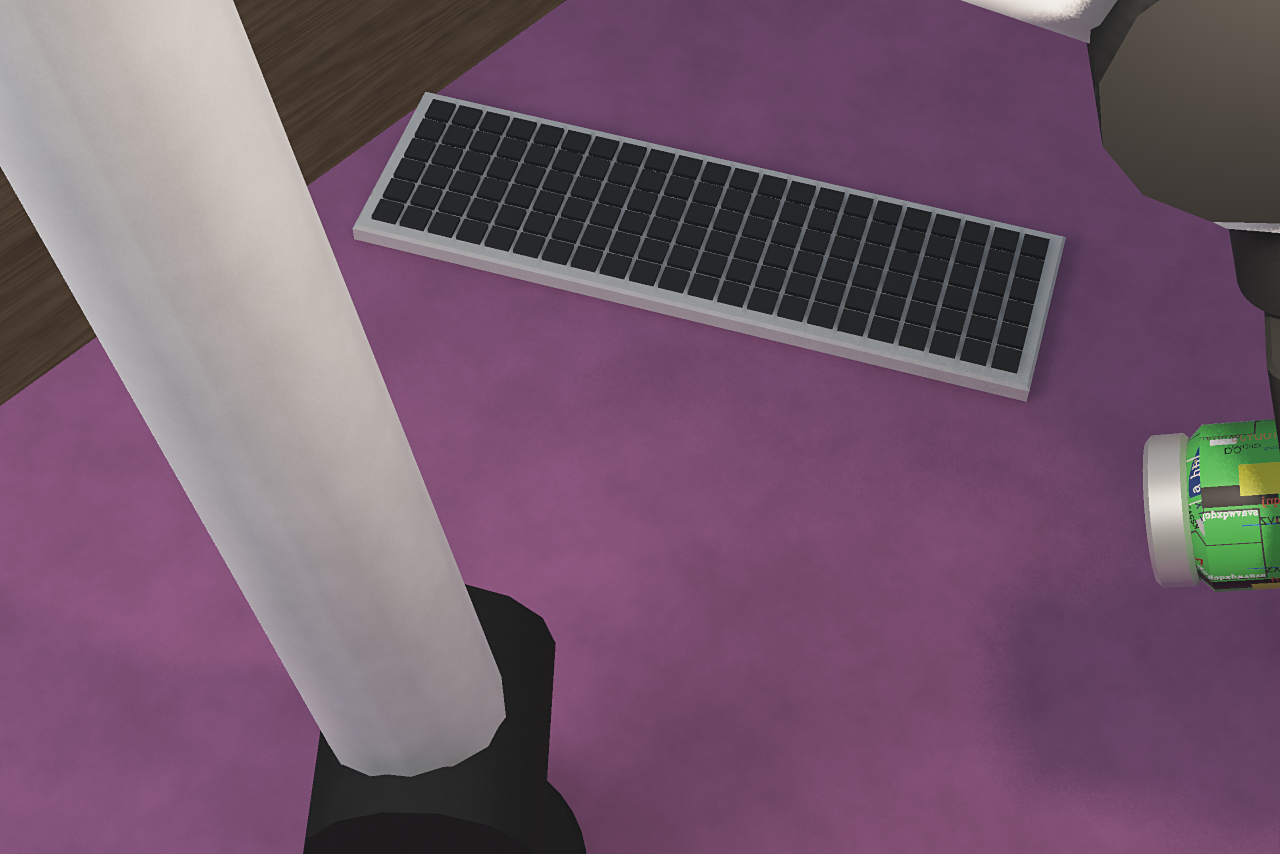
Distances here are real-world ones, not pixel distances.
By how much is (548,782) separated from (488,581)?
148 mm

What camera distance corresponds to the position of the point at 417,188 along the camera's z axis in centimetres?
126.5

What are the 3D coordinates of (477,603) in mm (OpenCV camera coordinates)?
(-71, 77, 860)

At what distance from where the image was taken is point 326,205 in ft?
4.195

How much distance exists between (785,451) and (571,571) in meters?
0.151

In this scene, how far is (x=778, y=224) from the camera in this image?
1.250m

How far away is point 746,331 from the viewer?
1.214 meters

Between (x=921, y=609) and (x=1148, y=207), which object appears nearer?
(x=921, y=609)

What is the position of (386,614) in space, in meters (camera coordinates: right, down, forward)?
(-0.092, 0.068, 0.718)

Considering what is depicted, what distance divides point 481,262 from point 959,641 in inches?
15.13

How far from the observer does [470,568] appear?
3.654 ft

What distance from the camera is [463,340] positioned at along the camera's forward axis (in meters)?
1.213

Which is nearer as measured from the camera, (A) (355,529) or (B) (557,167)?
(A) (355,529)

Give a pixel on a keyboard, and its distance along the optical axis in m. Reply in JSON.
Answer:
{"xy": [719, 243], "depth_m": 1.240}

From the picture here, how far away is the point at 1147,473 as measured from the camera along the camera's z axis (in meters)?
0.697

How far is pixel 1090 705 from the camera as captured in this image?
41.96 inches

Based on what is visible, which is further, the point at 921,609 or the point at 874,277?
the point at 874,277

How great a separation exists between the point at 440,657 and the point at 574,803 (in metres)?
0.292
